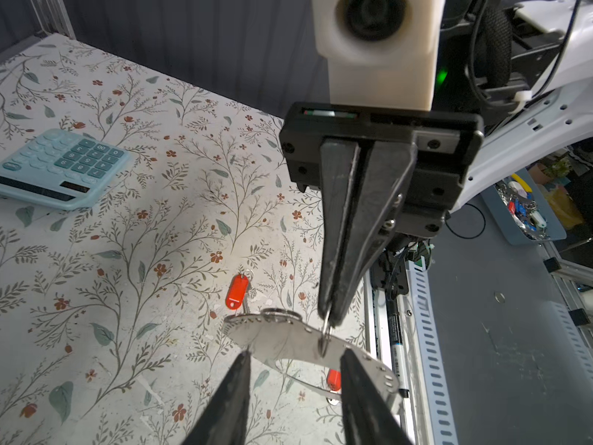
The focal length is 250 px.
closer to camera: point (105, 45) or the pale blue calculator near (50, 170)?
pale blue calculator near (50, 170)
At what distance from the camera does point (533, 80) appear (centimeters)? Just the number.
21.3
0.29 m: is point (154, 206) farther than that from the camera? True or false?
true
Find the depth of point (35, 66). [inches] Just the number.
18.0
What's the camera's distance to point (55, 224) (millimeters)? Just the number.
333
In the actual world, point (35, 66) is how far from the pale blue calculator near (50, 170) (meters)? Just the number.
0.270
